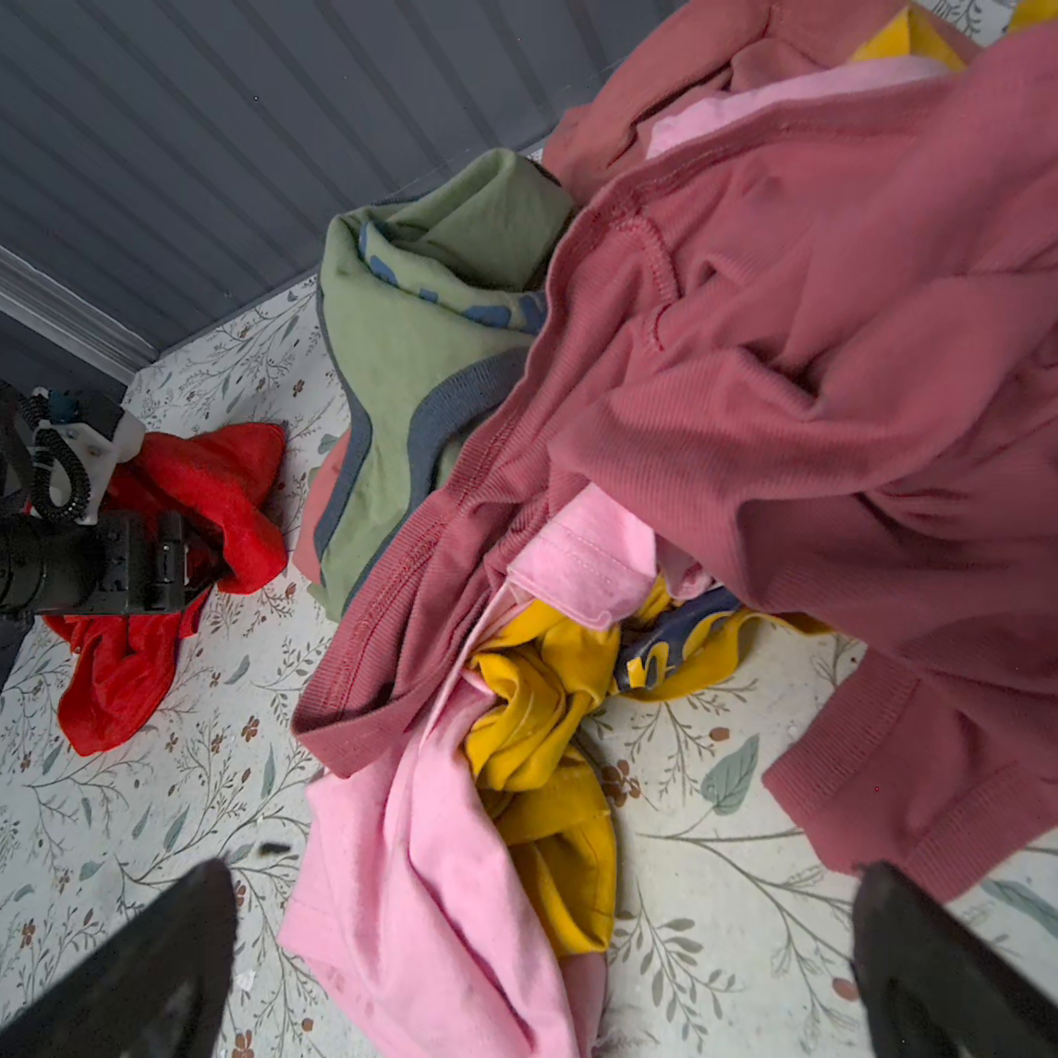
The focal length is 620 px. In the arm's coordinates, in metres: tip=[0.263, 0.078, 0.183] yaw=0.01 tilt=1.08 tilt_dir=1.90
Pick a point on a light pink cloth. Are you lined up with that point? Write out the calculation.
Light pink cloth: pixel (440, 913)
Spot straight below the gripper: (788, 910)
Offset right in the image ≈ -0.119 m
Offset up in the image ≈ 0.001 m
Image right, in the arm's axes = (cos(yaw), sin(yaw)) = (cos(0.01), sin(0.01)) = (1.000, 0.010)
Image up, in the arm's axes = (-sin(yaw), cos(yaw)) = (-0.010, 1.000)
Move = offset right × image right + offset up × image up = -0.119 × (1.000, 0.010) + 0.001 × (-0.010, 1.000) = (-0.119, 0.000) m
Goal = tip + move = (0.263, 0.078) + (-0.119, 0.000) = (0.144, 0.078) m
Distance to move = √((-0.119)² + 0.000²) = 0.119 m
Lined up (within 0.02 m)? 0.119 ≥ 0.02, so no
